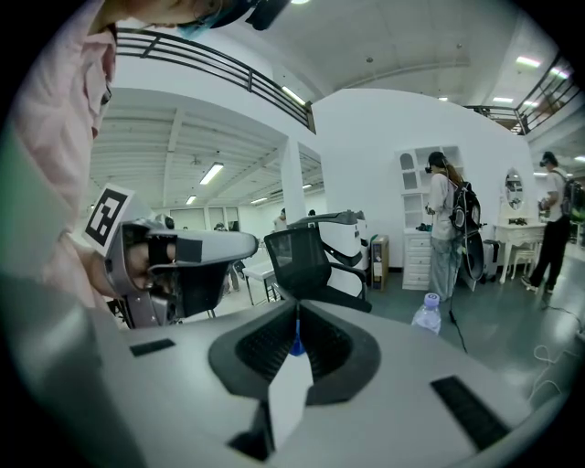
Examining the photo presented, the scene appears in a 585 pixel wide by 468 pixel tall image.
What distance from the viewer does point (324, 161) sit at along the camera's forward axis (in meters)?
2.461

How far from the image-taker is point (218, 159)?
96.14 inches

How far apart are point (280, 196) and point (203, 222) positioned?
345.8 cm

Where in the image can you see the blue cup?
(296, 346)

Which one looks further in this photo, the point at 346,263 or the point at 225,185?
the point at 225,185

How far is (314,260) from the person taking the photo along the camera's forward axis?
108.2cm

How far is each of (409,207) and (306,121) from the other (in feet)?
8.726

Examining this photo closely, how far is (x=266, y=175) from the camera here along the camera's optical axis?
12.799 ft

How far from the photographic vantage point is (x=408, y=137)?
1.499m

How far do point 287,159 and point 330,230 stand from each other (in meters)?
1.339

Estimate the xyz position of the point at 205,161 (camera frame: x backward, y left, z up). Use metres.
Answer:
(-2.343, 1.926, 1.482)

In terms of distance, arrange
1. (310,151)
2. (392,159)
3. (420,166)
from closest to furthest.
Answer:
(420,166)
(392,159)
(310,151)

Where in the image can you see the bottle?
[427, 313]

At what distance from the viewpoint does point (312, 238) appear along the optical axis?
1155 millimetres

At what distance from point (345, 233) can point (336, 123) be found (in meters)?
2.331

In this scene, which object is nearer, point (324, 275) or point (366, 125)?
point (324, 275)

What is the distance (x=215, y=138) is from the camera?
69.44 inches

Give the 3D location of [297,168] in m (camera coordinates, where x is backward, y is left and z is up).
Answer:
(-1.911, 0.009, 0.942)

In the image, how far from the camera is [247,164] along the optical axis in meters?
3.045

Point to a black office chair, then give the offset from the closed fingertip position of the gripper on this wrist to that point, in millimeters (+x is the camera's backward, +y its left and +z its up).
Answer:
[316,260], offset (-976, -156, -173)
